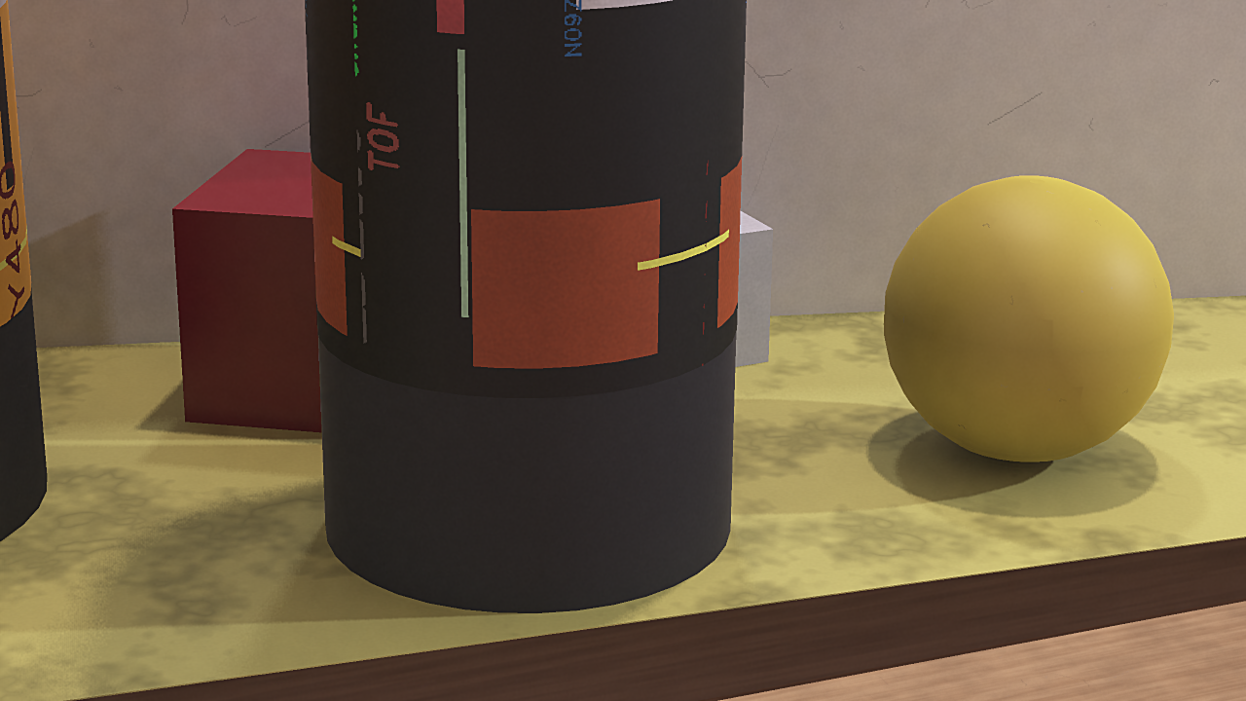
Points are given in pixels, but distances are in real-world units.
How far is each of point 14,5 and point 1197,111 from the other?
271 mm

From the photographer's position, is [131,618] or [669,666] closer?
[131,618]

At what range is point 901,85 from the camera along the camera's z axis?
0.528m

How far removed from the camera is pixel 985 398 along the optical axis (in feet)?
1.431

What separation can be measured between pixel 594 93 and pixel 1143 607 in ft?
0.556

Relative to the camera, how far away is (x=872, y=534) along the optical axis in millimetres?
429

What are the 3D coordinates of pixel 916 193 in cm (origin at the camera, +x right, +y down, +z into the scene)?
(6.9, -3.7, 53.8)

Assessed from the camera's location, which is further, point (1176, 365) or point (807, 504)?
point (1176, 365)

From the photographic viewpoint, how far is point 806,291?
0.542 metres

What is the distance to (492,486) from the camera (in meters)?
0.389

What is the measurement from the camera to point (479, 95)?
36.6cm

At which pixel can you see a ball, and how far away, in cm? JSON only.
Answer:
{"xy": [1028, 318], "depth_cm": 42.9}

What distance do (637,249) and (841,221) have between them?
16.5 cm

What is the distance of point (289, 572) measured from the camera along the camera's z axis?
0.411 metres

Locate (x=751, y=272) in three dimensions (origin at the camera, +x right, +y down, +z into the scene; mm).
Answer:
(28, -17, 504)

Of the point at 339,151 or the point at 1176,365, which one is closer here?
the point at 339,151

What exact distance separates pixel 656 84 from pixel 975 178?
0.184m

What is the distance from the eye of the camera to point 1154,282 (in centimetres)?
44.0
